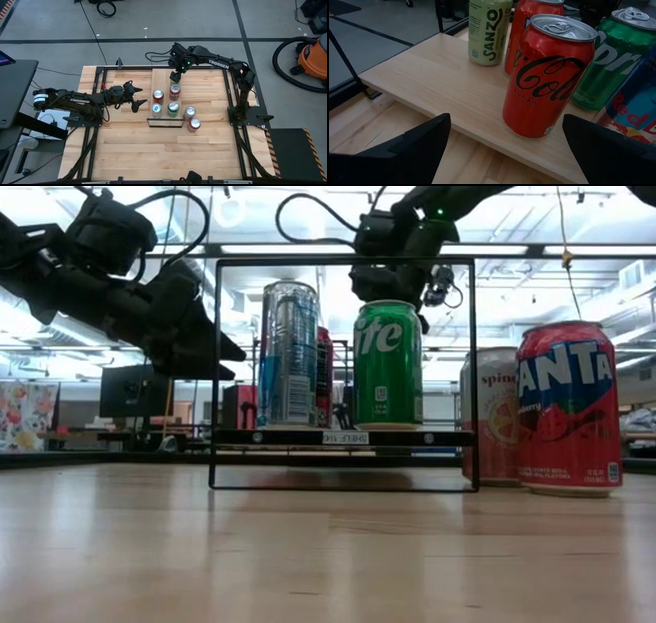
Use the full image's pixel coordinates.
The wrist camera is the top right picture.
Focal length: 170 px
### Is the gripper going to be short of the red Coca-Cola can at [548, 76] even after moving 7.6 cm in the direction it points? True or false?
false

### Measure the sideways offset of the red Coca-Cola can at [548, 76] from the jaws. (in centimeters)
right by 3.4 cm

